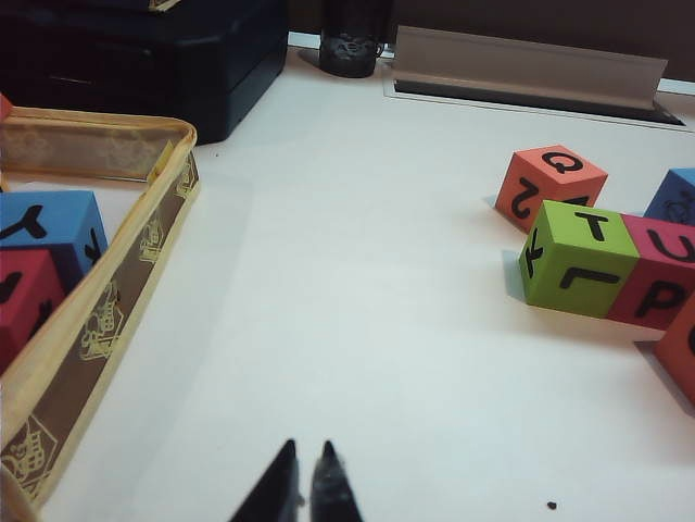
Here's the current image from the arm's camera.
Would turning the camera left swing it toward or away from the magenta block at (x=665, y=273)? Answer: away from
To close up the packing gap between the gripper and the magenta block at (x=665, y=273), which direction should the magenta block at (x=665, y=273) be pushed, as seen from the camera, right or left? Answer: left
